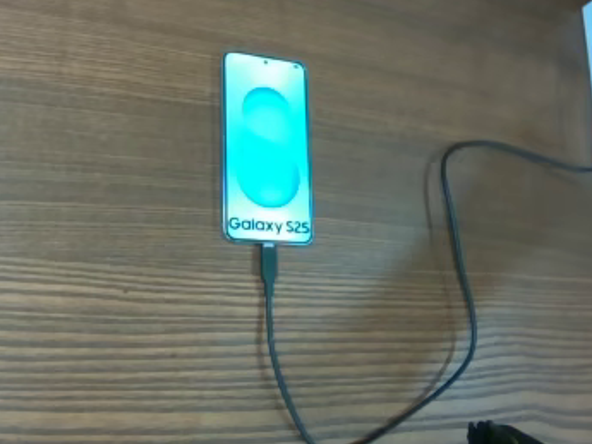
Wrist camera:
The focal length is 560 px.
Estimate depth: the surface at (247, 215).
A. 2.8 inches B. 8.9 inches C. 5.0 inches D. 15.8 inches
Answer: D
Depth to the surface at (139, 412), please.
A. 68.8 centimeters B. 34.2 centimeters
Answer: B
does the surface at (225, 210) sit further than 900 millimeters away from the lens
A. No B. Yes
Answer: A
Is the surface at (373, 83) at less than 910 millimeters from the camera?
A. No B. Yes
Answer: B
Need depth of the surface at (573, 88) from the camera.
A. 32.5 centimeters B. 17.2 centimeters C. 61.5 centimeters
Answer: C
